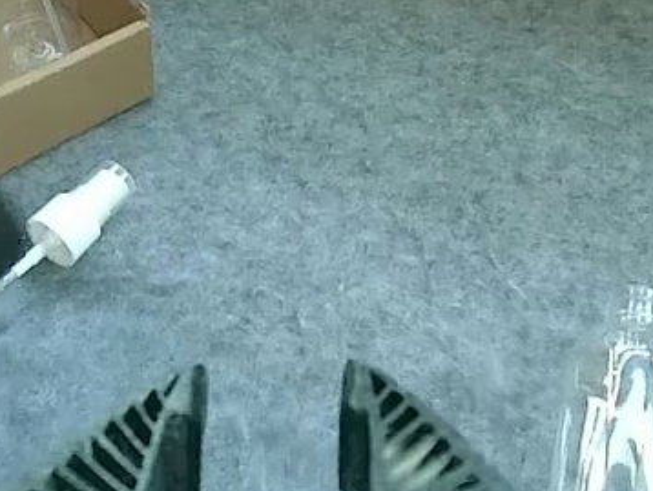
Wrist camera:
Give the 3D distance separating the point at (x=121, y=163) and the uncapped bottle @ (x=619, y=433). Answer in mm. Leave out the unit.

211

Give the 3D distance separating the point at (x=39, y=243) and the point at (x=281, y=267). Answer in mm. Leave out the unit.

90

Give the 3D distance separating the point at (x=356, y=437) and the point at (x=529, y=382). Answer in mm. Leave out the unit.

187

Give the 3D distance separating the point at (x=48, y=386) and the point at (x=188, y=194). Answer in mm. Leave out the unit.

93

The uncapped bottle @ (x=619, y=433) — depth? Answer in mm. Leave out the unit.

284

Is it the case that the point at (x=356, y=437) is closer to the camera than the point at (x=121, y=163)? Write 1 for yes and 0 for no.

1

